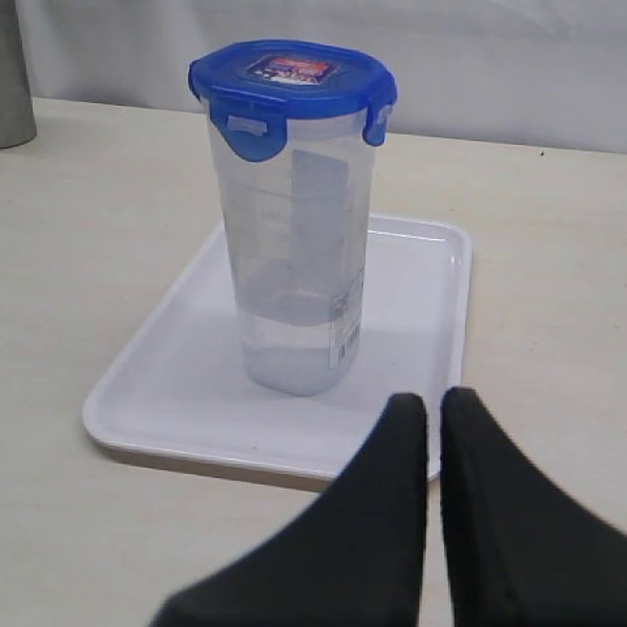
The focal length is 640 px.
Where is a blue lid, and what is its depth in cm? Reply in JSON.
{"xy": [256, 85], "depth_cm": 26.1}
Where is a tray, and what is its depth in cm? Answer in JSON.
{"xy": [178, 397], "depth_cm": 37.0}
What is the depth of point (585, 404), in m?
0.394
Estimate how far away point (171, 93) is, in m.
0.719
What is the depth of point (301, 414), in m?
0.368
